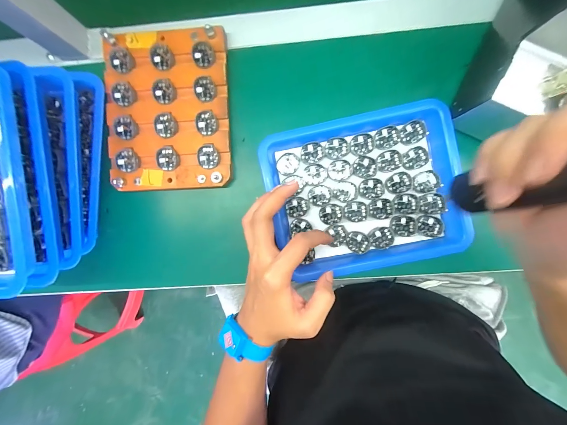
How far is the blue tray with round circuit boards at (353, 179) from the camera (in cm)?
29.2
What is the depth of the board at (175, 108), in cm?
29.9
